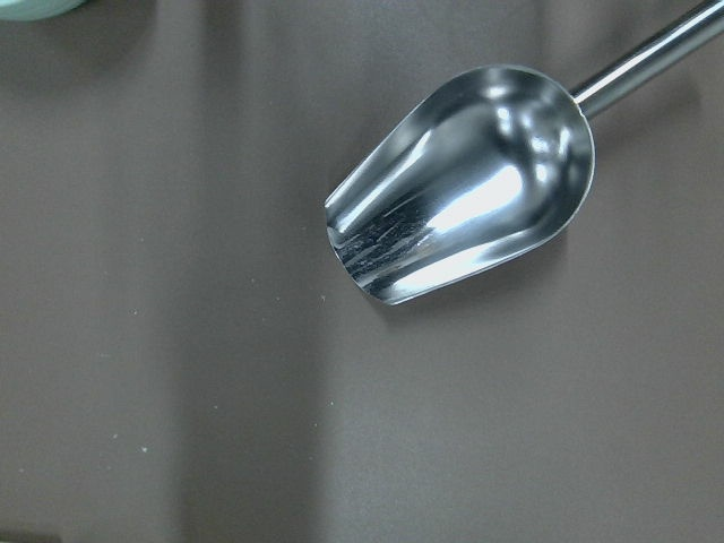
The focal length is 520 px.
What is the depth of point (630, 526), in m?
0.305
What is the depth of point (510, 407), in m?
0.307
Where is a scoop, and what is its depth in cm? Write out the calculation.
Location: (481, 174)
Endpoints: (501, 65), (571, 218)
Size in the image = sqrt((571 - 501)^2 + (218 - 65)^2) = 168 px
Physical size ≈ 8.7 cm
Distance from the camera = focal length * physical size / size in the image = 520 * 8.7 / 168 = 26.9 cm
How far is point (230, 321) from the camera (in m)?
0.314
